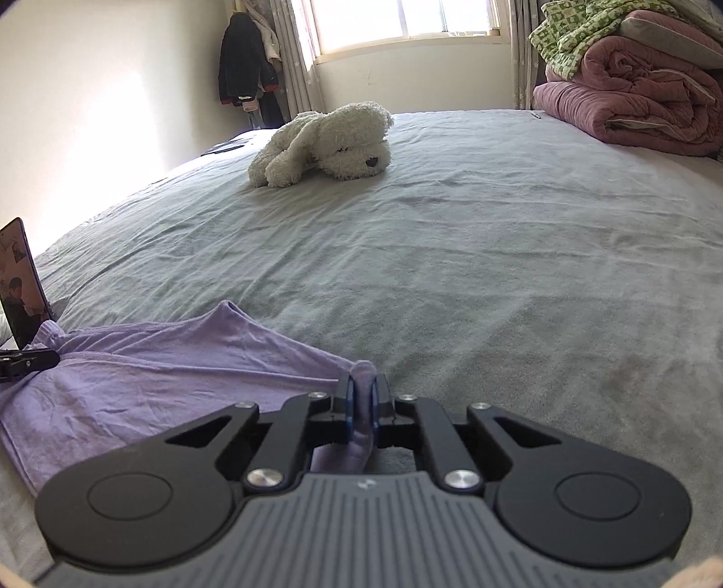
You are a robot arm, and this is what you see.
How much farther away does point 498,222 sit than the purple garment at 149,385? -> 11.5 cm
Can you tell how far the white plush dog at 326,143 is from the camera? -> 46.6 cm
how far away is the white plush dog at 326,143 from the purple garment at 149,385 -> 41.7 cm
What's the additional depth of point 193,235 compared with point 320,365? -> 23.3 cm
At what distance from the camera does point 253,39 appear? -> 178.1 cm
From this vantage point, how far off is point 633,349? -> 14.1 cm
